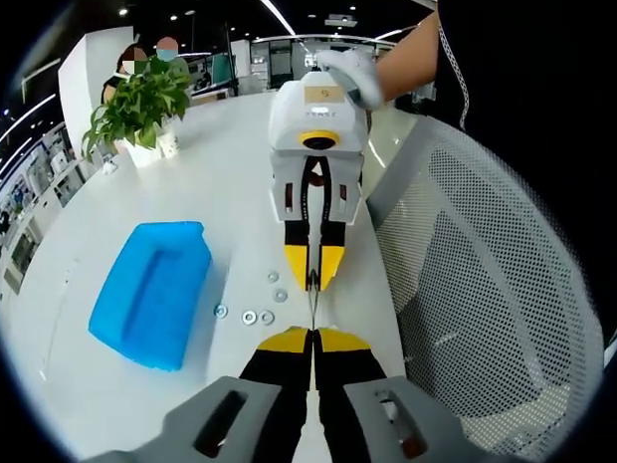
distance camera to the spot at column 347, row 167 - 6.9 inches
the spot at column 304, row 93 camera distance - 4.4 inches
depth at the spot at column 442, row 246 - 8.0 inches
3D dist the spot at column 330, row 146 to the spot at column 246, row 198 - 9.2 inches
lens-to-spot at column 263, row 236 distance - 10.8 inches
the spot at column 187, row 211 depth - 12.6 inches
